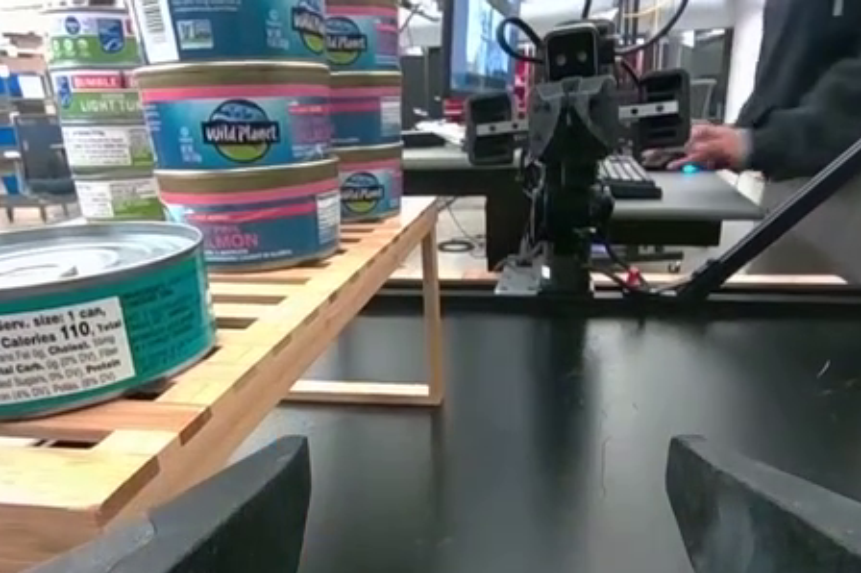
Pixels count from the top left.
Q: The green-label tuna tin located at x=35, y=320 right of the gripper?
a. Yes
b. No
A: b. No
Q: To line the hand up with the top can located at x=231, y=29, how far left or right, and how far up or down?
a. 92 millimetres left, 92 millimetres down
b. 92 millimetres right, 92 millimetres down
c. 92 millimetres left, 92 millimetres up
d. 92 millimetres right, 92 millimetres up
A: c. 92 millimetres left, 92 millimetres up
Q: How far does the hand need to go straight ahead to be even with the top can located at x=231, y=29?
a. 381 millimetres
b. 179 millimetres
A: b. 179 millimetres
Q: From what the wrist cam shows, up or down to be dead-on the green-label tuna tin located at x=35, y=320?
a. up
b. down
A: a. up
